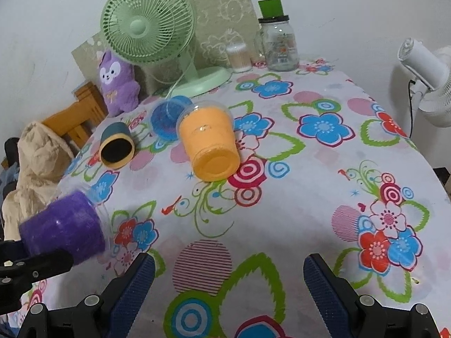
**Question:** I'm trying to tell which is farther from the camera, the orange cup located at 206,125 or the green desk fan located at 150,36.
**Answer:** the green desk fan

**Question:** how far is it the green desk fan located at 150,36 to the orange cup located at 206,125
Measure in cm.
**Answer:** ~28.6 centimeters

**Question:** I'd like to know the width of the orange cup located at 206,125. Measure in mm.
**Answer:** ~59 millimeters

